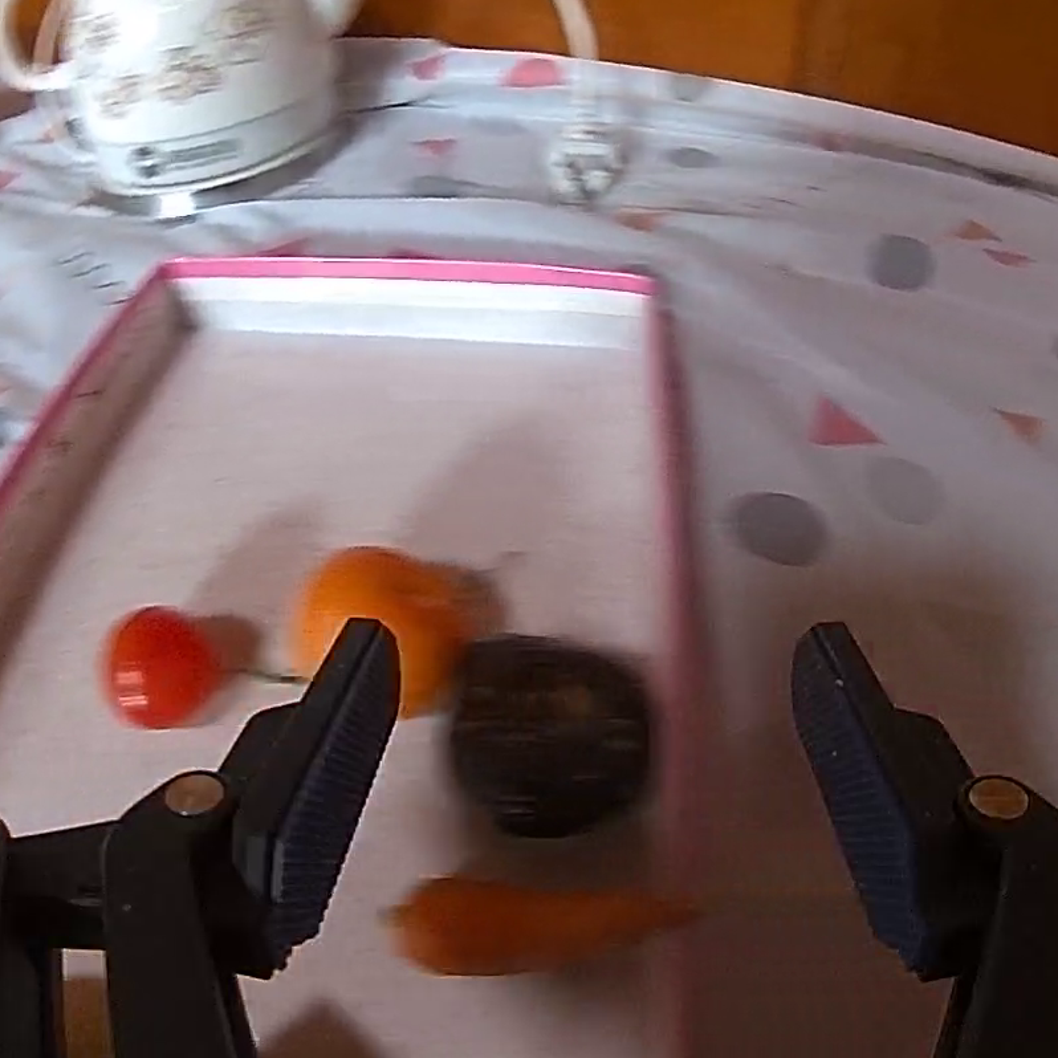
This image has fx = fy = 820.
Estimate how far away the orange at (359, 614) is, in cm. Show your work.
True size ≈ 3.7 cm
Endpoints: (304, 589), (459, 659)
Size in the image = sqrt((459 - 304)^2 + (659 - 589)^2) = 170 px
Depth = focal length * true size / size in the image = 820 * 3.7 / 170 = 17.8 cm
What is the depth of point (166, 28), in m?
0.309
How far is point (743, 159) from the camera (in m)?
0.434
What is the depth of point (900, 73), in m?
0.453
